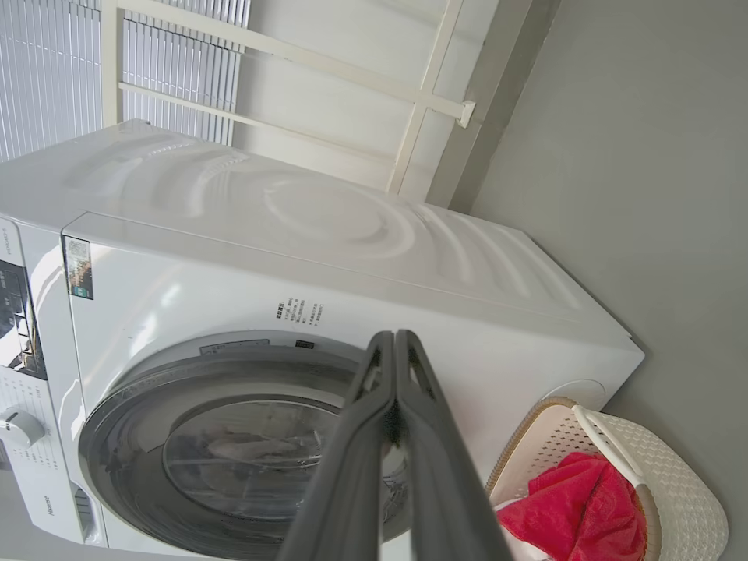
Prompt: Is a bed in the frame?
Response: nope

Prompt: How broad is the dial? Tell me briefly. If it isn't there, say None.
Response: Probably around 2.0 inches.

